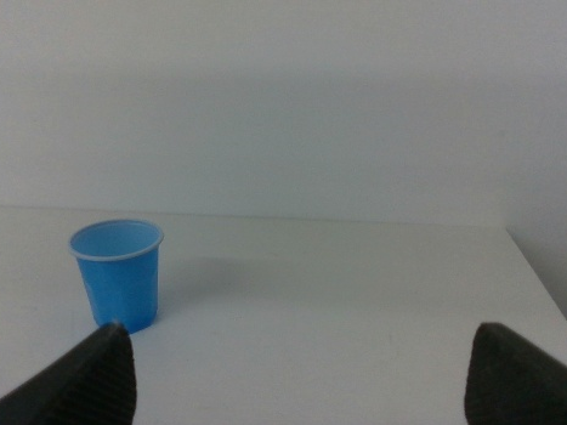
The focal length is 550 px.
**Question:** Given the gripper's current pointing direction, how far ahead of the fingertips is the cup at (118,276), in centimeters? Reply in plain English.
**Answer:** The remaining forward travel before the fingers are even with the cup at (118,276) is 27.1 centimeters.

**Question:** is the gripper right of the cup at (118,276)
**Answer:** yes

